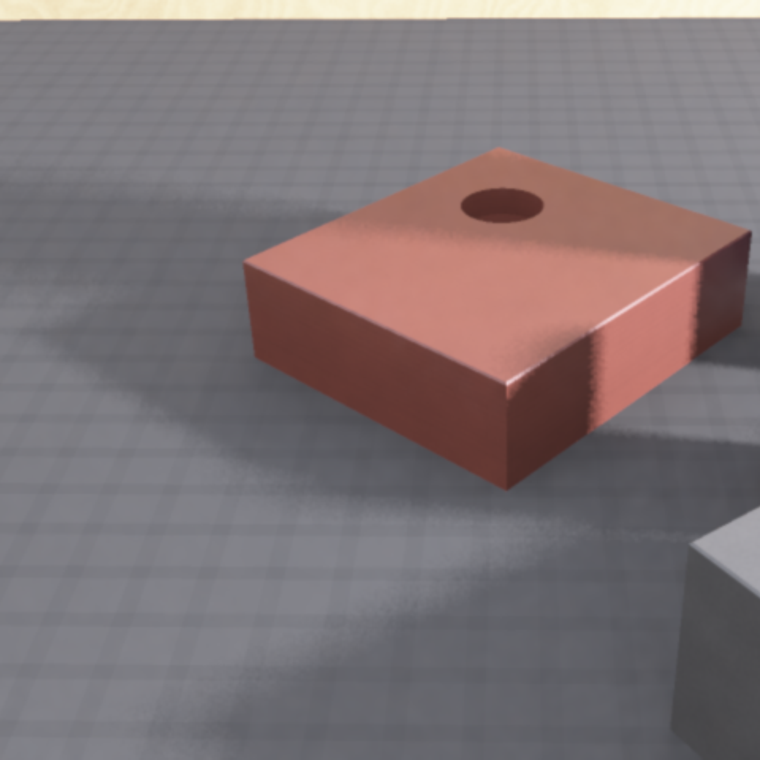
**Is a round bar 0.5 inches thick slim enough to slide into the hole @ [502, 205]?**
Yep.

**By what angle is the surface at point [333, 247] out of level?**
Roughly 0 deg.

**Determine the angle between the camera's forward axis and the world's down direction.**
Roughly 58 deg.

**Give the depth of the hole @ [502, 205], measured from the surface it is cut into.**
Roughly 0.3 inches.

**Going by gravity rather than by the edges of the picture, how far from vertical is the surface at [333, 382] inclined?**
Roughly 0 deg.

